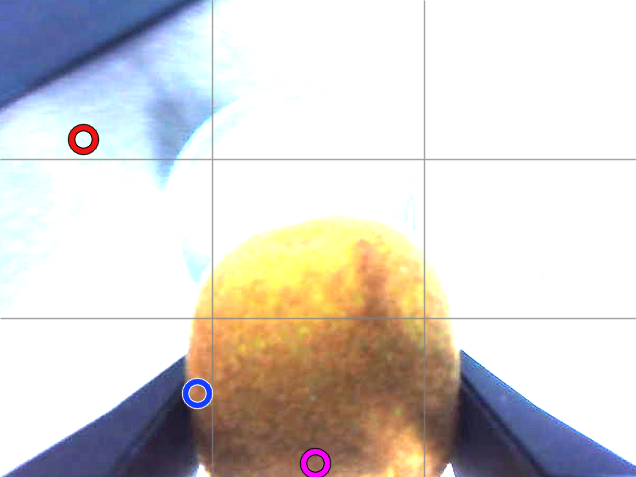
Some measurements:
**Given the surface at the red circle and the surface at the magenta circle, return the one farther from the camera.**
The surface at the red circle.

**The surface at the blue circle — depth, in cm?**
Approximately 8.5 centimetres.

